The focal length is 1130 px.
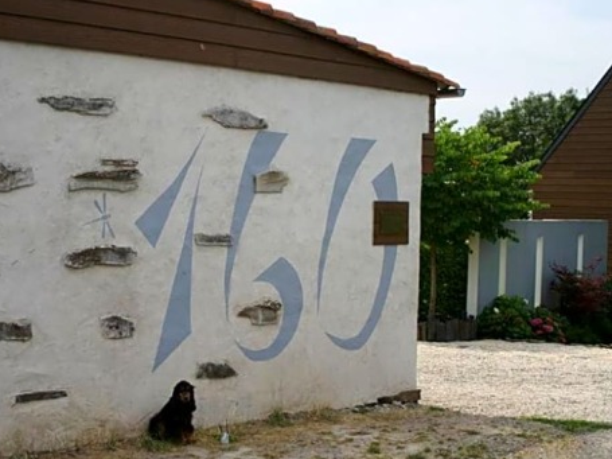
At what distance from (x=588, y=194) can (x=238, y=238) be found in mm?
18914

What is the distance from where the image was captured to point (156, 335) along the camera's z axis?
9053 millimetres

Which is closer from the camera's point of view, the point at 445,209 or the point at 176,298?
the point at 176,298

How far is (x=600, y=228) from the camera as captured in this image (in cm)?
2525

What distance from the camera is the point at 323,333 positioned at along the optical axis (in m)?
10.5

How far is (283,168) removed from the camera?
1008cm

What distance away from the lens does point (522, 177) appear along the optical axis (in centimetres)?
2067

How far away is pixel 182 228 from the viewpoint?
9276 mm

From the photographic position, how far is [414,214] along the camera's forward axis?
37.2 feet

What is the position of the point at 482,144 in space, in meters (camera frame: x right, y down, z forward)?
(3.17, -1.53, 20.50)

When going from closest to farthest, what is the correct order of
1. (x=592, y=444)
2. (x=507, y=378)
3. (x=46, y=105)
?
1. (x=46, y=105)
2. (x=592, y=444)
3. (x=507, y=378)

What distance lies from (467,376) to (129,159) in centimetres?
699

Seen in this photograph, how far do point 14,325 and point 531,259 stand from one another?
1496cm

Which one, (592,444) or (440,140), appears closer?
(592,444)

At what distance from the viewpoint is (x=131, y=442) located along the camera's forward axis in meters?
8.80

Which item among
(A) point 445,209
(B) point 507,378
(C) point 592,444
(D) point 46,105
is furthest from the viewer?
(A) point 445,209

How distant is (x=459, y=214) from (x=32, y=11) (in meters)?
12.6

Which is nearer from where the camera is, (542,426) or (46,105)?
(46,105)

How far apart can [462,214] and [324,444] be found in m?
11.2

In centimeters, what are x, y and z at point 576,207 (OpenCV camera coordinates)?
(652, -52, 2751)

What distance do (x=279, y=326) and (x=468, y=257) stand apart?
11.0m

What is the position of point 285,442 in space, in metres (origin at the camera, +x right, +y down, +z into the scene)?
(-0.16, 1.72, 9.13)

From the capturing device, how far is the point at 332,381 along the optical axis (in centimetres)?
1058
